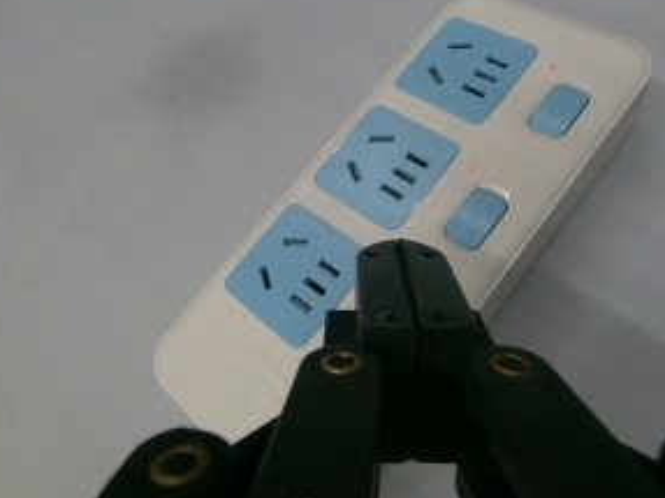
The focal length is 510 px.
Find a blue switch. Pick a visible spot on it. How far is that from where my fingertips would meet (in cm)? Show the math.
Where the fingertips would meet: at (384, 272), depth ≈ 11.2 cm
Blue switch: at (480, 214), depth ≈ 13.9 cm
Forward = object depth - fingertip depth = 13.9 - 11.2 = 2.7 cm
Right of the fingertips ≈ 2.9 cm
Down from the fingertips ≈ -1.4 cm
Straight-line distance = √(forward² + right² + down²) = √(2.7² + 2.9² + (-1.4)²) = 4.2 cm
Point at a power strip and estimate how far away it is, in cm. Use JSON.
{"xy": [455, 167], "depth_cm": 14.6}
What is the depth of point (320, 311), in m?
0.14
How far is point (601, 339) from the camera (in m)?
0.14
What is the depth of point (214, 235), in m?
0.19
